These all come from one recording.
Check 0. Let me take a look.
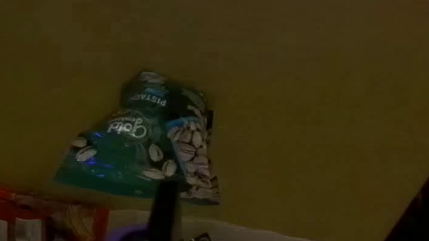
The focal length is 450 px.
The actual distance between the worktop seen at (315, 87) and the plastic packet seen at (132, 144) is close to 23.7 centimetres.
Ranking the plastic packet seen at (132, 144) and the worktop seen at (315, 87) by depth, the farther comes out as the worktop.
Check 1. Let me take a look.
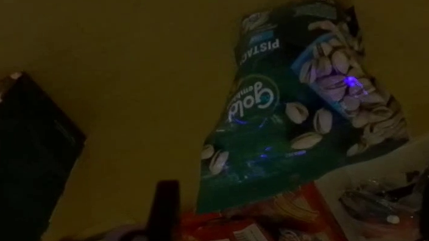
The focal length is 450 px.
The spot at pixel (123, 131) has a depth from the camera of 52.4 centimetres.
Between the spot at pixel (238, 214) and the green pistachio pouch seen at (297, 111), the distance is 27.6 centimetres.
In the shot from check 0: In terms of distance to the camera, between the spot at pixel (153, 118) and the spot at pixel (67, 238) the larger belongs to the spot at pixel (67, 238).
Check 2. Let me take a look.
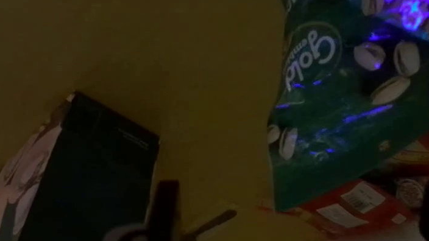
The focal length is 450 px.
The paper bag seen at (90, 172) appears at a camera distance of 41.7 centimetres.
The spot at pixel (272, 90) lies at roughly 44.7 centimetres from the camera.
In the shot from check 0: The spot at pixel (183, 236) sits 64.1 centimetres from the camera.
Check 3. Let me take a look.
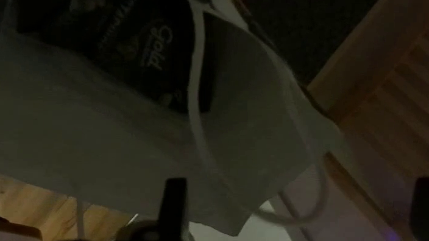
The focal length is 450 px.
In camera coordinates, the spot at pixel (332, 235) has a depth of 103.5 centimetres.
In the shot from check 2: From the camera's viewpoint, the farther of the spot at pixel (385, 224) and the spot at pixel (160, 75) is the spot at pixel (385, 224).
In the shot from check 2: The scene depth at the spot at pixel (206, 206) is 61.2 centimetres.
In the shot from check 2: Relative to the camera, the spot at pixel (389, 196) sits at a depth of 48.4 centimetres.
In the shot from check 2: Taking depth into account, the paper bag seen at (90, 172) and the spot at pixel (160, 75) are 11.4 centimetres apart.
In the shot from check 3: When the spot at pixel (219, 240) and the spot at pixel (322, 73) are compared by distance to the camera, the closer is the spot at pixel (322, 73).
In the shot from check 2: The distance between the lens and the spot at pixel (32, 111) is 48.8 centimetres.
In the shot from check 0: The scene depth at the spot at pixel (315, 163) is 59.9 centimetres.
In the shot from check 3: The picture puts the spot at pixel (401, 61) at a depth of 104.0 centimetres.
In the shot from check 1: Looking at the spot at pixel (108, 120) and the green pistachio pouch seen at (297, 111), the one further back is the spot at pixel (108, 120).
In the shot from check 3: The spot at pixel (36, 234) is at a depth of 60.7 centimetres.
